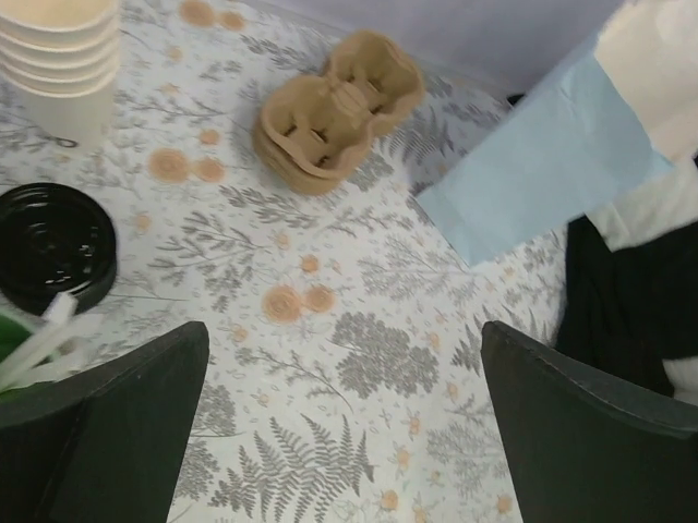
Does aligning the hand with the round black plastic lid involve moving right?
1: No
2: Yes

1: No

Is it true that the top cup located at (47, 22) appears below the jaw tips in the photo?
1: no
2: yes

1: no

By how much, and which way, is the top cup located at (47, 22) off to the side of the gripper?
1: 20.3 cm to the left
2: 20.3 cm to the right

1: 20.3 cm to the left

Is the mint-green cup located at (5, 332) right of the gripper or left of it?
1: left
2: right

1: left

